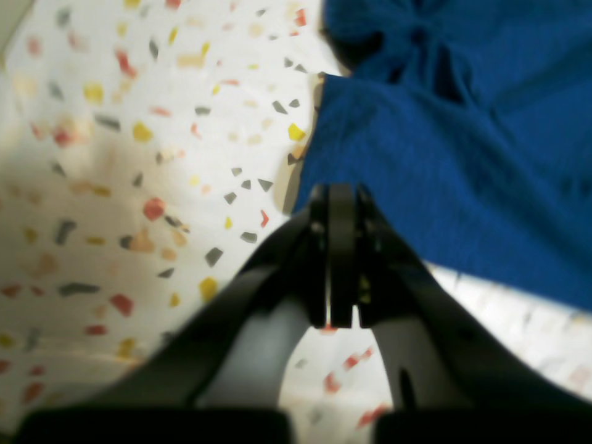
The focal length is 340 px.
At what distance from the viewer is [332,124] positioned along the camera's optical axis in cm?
24.0

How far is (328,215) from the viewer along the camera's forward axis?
10.1 cm

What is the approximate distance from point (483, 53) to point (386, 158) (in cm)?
13.0

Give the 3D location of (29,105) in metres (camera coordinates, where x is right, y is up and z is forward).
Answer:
(-0.162, 0.072, 0.226)

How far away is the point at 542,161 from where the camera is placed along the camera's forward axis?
0.245 m

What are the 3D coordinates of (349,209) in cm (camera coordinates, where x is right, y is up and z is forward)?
(1.7, 0.4, 10.2)

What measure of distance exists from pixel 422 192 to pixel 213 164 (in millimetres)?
147

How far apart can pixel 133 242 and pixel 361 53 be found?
0.208 metres

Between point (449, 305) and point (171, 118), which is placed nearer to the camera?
point (449, 305)

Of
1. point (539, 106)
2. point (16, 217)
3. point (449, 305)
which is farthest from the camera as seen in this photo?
point (539, 106)

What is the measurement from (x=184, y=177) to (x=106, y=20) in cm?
12.2

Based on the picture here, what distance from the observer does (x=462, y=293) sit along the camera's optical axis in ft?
0.730

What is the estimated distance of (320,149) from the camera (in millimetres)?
237

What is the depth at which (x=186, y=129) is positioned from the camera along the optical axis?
0.236 metres

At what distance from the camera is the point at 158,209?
0.736 feet

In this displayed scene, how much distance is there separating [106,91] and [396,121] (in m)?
0.197

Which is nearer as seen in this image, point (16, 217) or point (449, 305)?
point (449, 305)

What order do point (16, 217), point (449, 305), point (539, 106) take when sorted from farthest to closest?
1. point (539, 106)
2. point (16, 217)
3. point (449, 305)

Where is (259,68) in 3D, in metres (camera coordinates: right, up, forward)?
(-0.025, 0.110, 0.247)

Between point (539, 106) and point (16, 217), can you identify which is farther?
point (539, 106)

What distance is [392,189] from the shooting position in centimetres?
23.3

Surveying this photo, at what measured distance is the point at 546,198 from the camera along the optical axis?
23.8 cm

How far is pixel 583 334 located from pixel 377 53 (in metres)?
0.260
